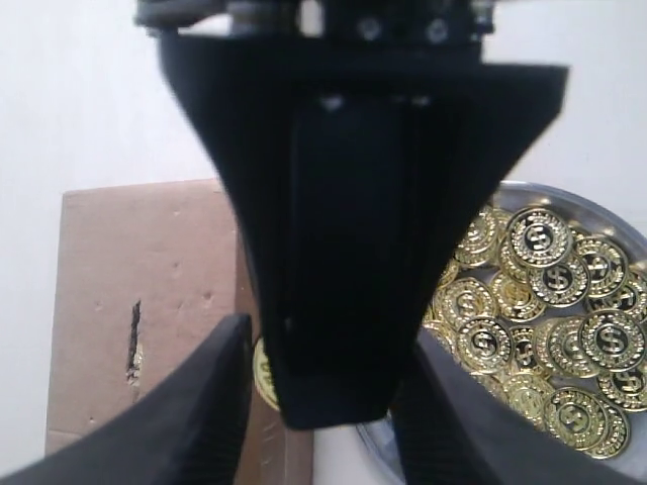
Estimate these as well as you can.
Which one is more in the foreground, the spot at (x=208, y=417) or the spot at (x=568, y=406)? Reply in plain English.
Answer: Closer: the spot at (x=208, y=417)
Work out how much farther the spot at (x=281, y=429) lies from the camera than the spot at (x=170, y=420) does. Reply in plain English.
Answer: My estimate is 225 mm.
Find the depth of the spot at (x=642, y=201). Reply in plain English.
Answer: 286 mm, roughly.
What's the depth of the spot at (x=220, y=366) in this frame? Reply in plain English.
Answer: Its depth is about 90 mm.
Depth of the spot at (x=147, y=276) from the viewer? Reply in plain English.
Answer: It's 286 mm away.
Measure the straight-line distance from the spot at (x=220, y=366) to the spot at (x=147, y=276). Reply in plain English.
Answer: About 212 mm, straight-line.
